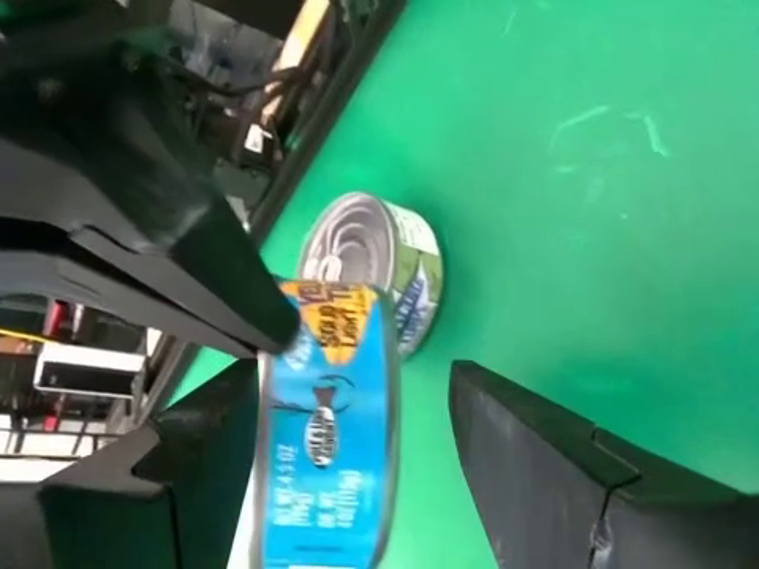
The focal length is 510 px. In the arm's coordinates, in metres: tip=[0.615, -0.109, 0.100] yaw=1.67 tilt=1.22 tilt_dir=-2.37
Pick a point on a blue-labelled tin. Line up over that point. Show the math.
Blue-labelled tin: pixel (331, 380)
Where the gripper would land: (360, 378)
Offset right in the picture ≈ -0.001 m
Offset up in the picture ≈ -0.001 m
Picture right, in the arm's axes = (cos(yaw), sin(yaw)) = (cos(1.67), sin(1.67)) = (-0.099, 0.995)
Picture up, in the arm's axes = (-sin(yaw), cos(yaw)) = (-0.995, -0.099)
Move = offset right * picture right + offset up * picture up = -0.001 * (-0.099, 0.995) + (-0.001) * (-0.995, -0.099) = (0.001, -0.001) m
Goal = tip + move = (0.615, -0.109) + (0.001, -0.001) = (0.616, -0.110) m
Length of the move = sqrt(0.001^2 + (-0.001)^2) = 0.001 m
Lined up before the move (within 0.02 m)? 0.001 < 0.02, so yes
